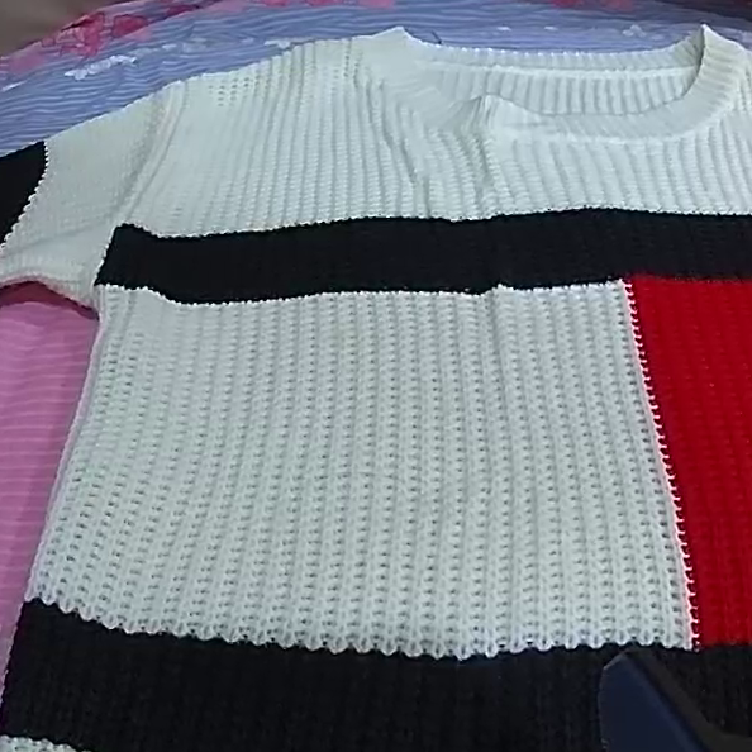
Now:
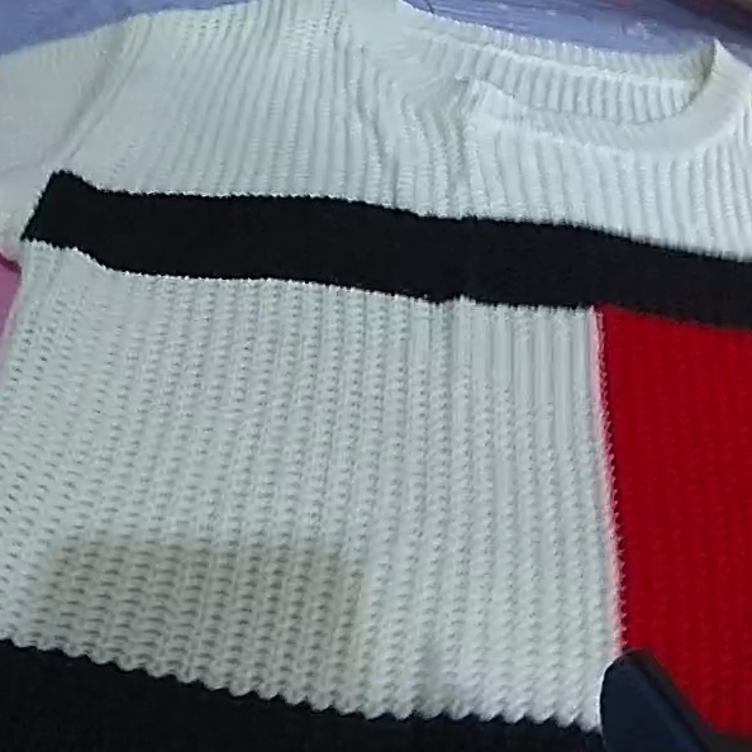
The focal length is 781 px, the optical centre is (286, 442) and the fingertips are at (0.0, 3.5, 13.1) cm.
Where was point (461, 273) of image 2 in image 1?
[496, 265]
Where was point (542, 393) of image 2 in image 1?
[585, 357]
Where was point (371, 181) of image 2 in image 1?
[405, 198]
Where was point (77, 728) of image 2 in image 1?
[188, 700]
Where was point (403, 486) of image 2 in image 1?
[467, 452]
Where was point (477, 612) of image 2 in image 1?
[550, 553]
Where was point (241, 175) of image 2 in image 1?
[287, 209]
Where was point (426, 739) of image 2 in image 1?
[515, 674]
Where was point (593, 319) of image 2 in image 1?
[623, 289]
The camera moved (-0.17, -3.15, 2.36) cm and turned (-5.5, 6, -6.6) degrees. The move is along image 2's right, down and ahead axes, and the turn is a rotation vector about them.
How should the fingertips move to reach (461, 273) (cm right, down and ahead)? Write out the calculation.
Same point in image 1: (496, 265)
Lens distortion: small
With the camera's turn undone = (496, 265) rotated by (5.5, -6, 6.6) degrees = (438, 211)
Shift in y = 211 - 273 = -62 px
Pixels from centre = 211 - 442 = -231 px
Depth = (focal length × move down - pixels from centre × move ahead) / shift = (781 × (-3.15) - (-231) × 2.36) / (-62) = (-2460.15 - (-545.16)) / (-62) = -1914.99 / (-62) = 30.9 cm
Right of the camera ≈ 7.2 cm
Down from the camera ≈ -7.0 cm
From the fingertips = (right, down, depth) - fingertips = (7.2, -7.0, 30.9) - (0.0, 3.5, 13.1) = (7.2, -10.5, 17.8) cm
Would closing now pinch that exact spot? no
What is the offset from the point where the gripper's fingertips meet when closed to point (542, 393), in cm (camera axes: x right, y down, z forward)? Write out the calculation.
Same point in image 1: (585, 357)
Lens distortion: significant, but it mostly cancels in the depth
With the camera's turn undone = (585, 357) rotated by (5.5, -6, 6.6) degrees = (510, 314)
Shift in y = 314 - 393 = -79 px
Pixels from centre = 314 - 442 = -128 px
Depth = (focal length × move down - pixels from centre × move ahead) / shift = (781 × (-3.15) - (-128) × 2.36) / (-79) = (-2460.15 - (-302.08)) / (-79) = -2158.07 / (-79) = 27.3 cm
Right of the camera ≈ 9.3 cm
Down from the camera ≈ -1.8 cm
From the fingertips = (right, down, depth) - fingertips = (9.3, -1.8, 27.3) - (0.0, 3.5, 13.1) = (9.3, -5.3, 14.2) cm
Would closing now pinch that exact spot? no
